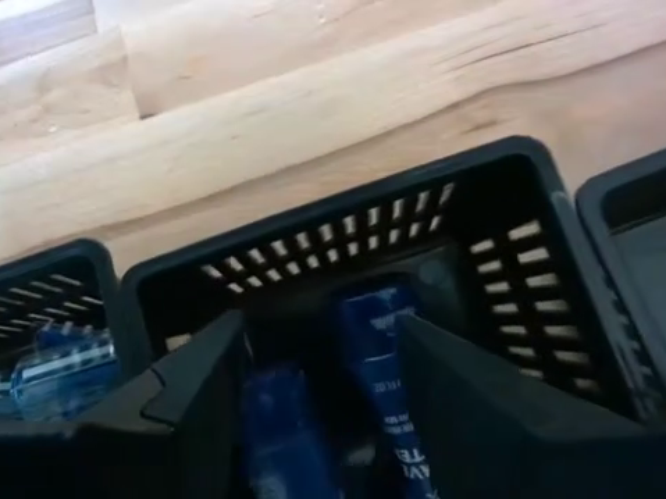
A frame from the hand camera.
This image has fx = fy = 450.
Measured sideways from the fingers, the position of the black basket at pixel 647,205 is 10.2 centimetres to the right.
The forward offset of the blue tube at pixel 285,451 from the gripper's fingertips along the tool axis is 0.7 centimetres.
Relative to the jaws, the side-to-side position of the blue tube at pixel 285,451 is 0.8 centimetres to the left.
Projected onto the approach axis, the distance from the fingertips to the black basket at pixel 647,205 comes to 3.6 centimetres.
